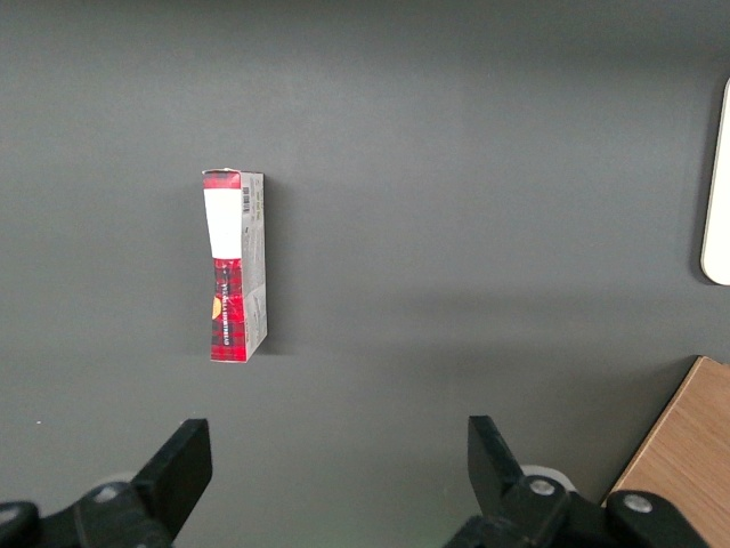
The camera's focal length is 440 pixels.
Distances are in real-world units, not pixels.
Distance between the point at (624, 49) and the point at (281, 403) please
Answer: About 0.591 metres.
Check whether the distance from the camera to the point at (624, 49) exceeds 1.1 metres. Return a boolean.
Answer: False
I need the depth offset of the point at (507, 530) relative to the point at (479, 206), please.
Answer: About -0.448 metres.
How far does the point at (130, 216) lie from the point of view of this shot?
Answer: About 0.530 metres.
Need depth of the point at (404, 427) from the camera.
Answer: About 0.596 metres.
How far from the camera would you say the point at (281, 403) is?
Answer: About 0.588 metres.
